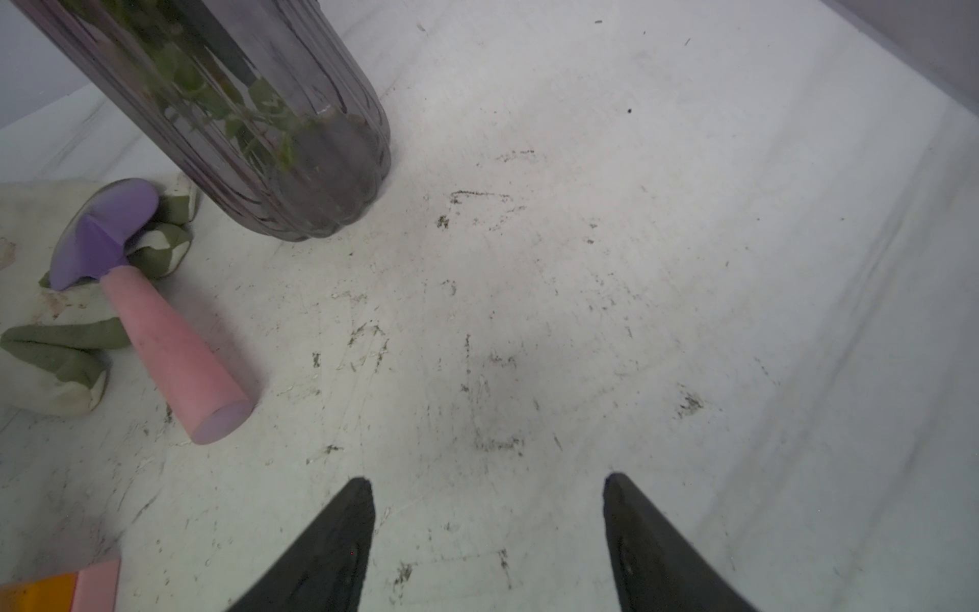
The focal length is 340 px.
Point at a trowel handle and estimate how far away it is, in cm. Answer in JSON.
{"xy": [209, 402], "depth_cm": 15.4}
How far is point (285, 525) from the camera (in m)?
0.155
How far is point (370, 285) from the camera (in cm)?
18.8
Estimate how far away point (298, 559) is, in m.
0.066
